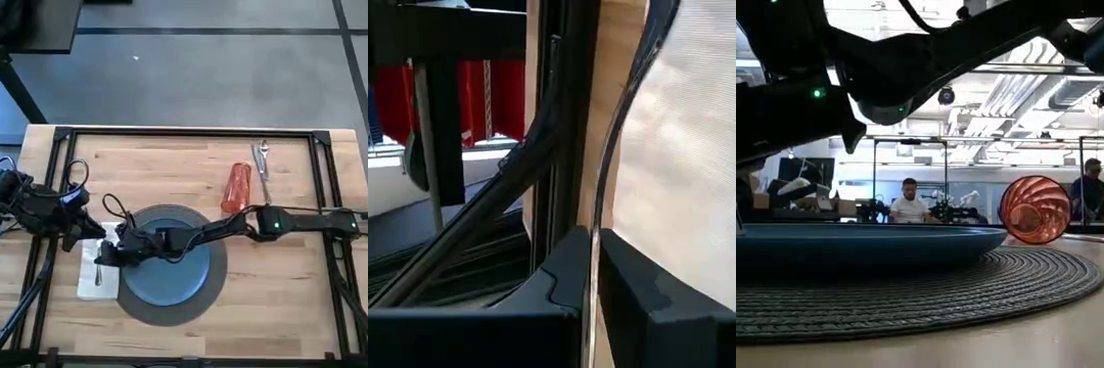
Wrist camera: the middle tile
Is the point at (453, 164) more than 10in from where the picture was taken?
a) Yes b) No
a)
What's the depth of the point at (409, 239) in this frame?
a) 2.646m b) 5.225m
a)
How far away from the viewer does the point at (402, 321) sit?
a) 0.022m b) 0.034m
b)
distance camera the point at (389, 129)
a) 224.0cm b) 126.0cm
a)
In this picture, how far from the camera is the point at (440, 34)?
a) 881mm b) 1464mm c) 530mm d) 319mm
c)
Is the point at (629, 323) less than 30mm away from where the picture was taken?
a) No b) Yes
a)
